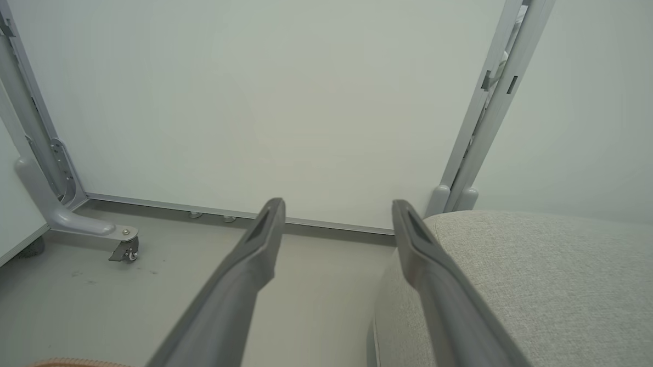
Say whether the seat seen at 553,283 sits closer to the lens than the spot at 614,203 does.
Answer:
yes
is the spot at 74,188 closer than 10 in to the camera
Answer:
no
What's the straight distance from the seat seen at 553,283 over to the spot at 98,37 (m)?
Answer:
That's roughly 0.83 m.
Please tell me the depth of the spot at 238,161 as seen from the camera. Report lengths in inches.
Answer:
The camera is 26 in from the spot at 238,161.
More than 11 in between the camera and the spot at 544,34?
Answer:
yes
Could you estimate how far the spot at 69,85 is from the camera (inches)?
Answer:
That's 23 in.
